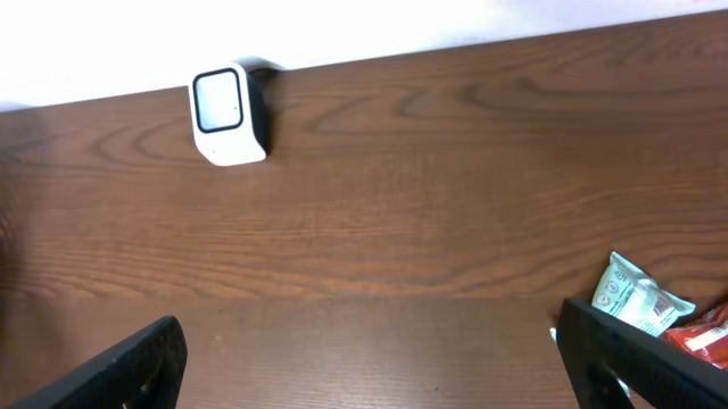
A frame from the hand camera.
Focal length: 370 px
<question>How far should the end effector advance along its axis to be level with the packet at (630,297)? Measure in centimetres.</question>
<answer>23.9</answer>
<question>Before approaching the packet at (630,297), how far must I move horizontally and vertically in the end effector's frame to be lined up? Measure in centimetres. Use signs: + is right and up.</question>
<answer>(+28.2, -17.8)</answer>
